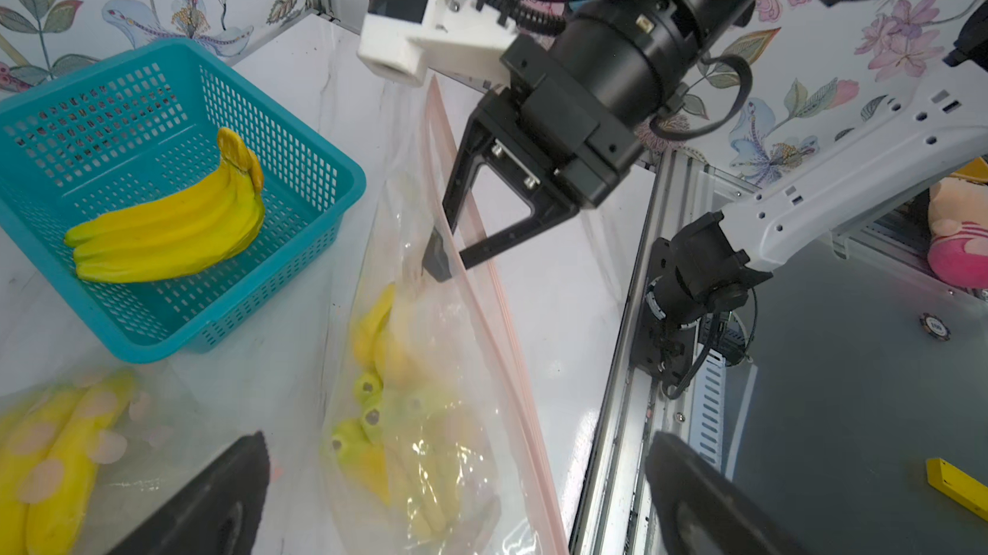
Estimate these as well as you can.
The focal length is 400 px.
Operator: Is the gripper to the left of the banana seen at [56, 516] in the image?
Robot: No
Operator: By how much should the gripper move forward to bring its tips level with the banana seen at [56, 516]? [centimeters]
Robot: Approx. 9.6 centimeters
